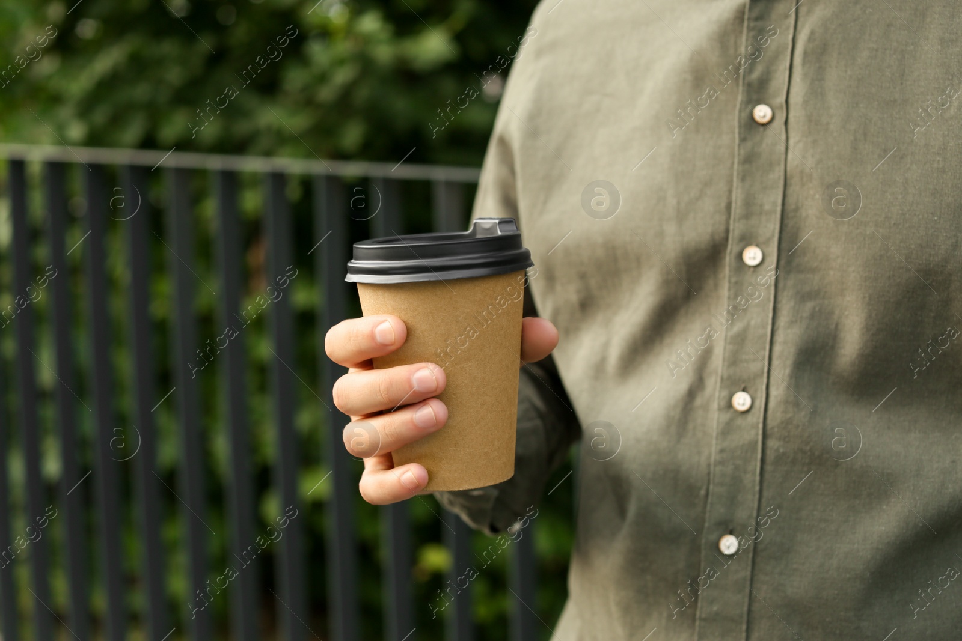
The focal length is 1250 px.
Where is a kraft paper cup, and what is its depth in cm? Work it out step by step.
Position in the image: (455, 339)
Edges: (438, 233), (480, 485)
Apparent size = √((480 − 438)² + (485 − 233)²) = 255 px
Physical size ≈ 12.8 cm
Depth = focal length × physical size / apparent size = 1250 × 12.8 / 255 = 62.7 cm
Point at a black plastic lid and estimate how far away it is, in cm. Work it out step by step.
Position in the image: (441, 255)
Edges: (349, 266), (522, 245)
Apparent size = √((522 − 349)² + (266 − 245)²) = 174 px
Physical size ≈ 8.5 cm
Depth = focal length × physical size / apparent size = 1250 × 8.5 / 174 = 61.1 cm
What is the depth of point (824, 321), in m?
0.65
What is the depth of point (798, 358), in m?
0.65
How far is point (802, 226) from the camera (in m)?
0.65
